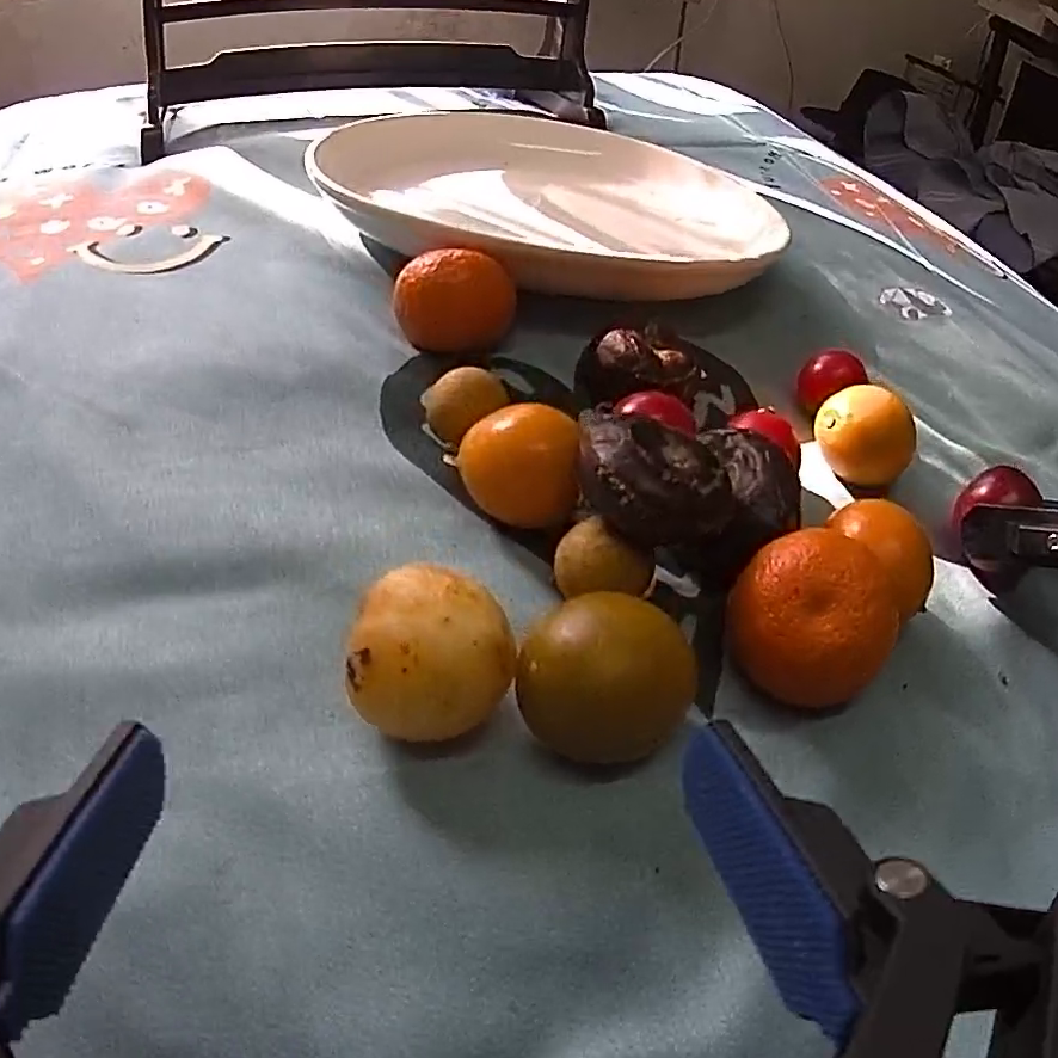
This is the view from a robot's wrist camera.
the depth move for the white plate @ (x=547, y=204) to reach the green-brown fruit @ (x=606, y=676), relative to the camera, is closer
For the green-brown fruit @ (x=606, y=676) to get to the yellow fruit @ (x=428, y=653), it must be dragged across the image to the left.
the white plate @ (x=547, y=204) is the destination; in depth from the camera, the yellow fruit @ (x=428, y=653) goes farther
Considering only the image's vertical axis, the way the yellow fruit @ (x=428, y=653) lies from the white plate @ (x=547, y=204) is down.
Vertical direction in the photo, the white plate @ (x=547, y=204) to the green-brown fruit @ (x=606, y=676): down.
